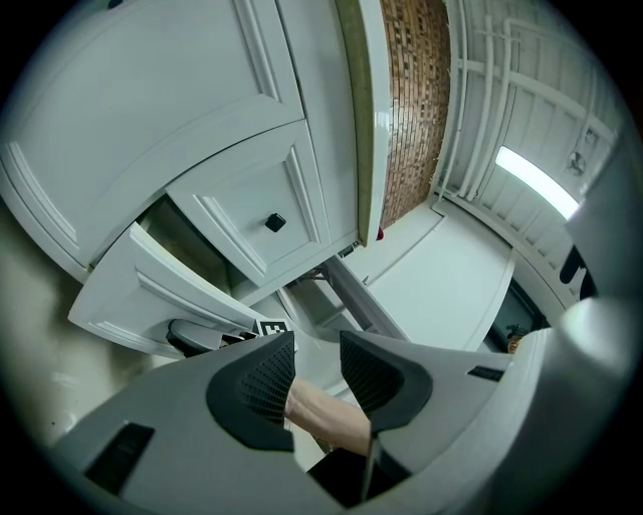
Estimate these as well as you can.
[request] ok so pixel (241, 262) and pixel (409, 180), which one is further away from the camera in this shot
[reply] Pixel (409, 180).
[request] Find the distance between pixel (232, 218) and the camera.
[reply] 21.8 cm.
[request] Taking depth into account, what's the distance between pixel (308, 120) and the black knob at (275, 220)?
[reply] 16.7 cm.
